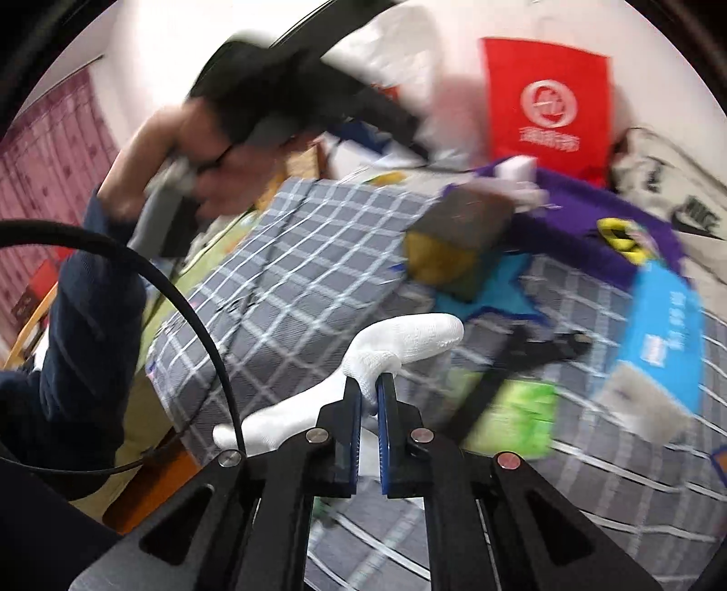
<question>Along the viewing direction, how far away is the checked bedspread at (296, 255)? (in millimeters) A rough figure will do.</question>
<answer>Around 351 millimeters.</answer>
